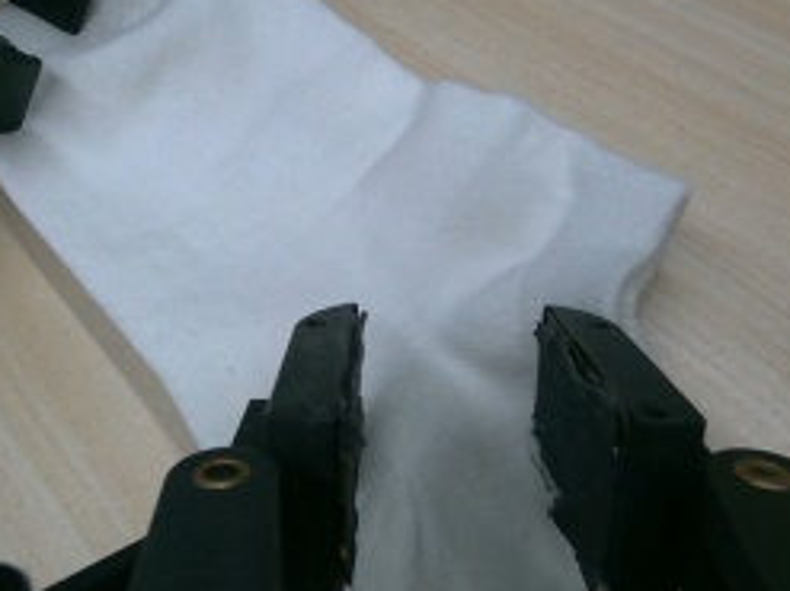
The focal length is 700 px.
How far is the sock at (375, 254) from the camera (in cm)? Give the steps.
True size ≈ 8.1 cm
Edges: (166, 385), (573, 131)
Size in the image = √((573 - 166)² + (385 - 131)²) = 480 px
Distance = focal length · true size / size in the image = 700 · 8.1 / 480 = 11.8 cm
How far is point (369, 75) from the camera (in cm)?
14.7
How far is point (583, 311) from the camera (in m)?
0.09
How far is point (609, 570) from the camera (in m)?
0.07
